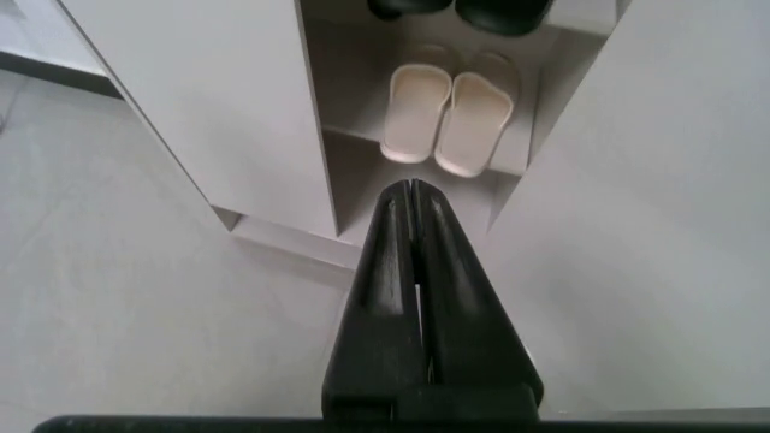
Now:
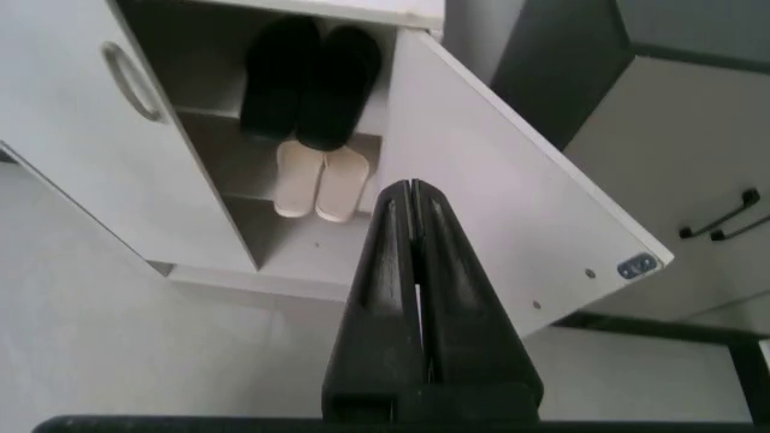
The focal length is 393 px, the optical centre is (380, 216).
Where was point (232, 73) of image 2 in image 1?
out of view
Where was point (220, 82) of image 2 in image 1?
out of view
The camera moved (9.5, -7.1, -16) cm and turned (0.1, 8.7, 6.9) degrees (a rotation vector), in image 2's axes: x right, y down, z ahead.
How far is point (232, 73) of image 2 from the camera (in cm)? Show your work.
Match in image 1: out of view, so can't triangulate
Depth ≈ 58.6 cm
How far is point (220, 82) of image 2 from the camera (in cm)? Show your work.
Match in image 1: out of view, so can't triangulate
Depth ≈ 58.3 cm
